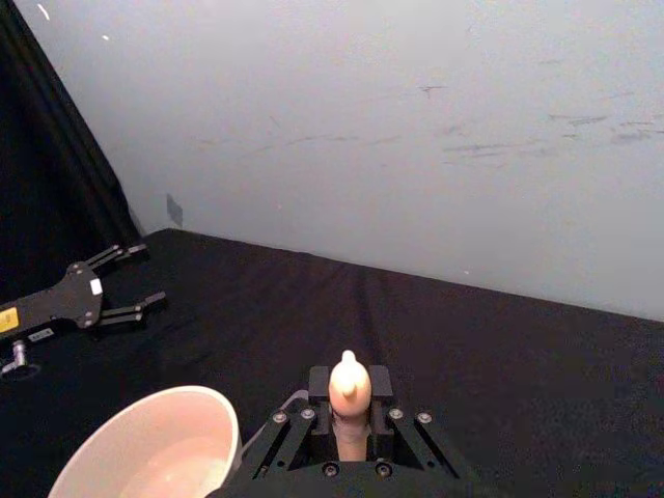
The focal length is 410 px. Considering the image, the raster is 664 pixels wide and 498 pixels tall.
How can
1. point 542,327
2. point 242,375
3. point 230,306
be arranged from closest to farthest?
1. point 542,327
2. point 242,375
3. point 230,306

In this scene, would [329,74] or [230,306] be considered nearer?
[329,74]

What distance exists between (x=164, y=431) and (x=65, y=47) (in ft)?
2.537

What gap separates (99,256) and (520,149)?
0.423 m

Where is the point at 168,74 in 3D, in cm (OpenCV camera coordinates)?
(-24.3, -26.5, 61.2)

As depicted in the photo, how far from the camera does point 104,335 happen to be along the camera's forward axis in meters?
0.372

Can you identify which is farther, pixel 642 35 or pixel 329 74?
pixel 329 74

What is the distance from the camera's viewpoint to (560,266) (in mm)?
390

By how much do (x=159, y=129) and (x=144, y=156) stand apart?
0.111m

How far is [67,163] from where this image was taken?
34.34 inches

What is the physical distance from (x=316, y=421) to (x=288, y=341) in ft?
1.067

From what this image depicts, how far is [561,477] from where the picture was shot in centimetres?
26.6

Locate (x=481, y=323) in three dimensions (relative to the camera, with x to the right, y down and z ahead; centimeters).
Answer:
(15.1, 7.3, 40.3)

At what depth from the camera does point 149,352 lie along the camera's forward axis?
1.655 ft

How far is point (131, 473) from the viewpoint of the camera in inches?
12.44

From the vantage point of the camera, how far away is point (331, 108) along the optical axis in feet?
1.512

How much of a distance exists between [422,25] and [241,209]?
0.421 m

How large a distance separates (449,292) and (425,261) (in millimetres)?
52

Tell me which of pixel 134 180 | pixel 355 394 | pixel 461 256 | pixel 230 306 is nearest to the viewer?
pixel 355 394

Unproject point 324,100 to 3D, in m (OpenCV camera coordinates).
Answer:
(-0.006, -0.169, 0.461)

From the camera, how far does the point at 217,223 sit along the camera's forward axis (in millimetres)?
758

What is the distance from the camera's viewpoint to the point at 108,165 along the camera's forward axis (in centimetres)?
91.9
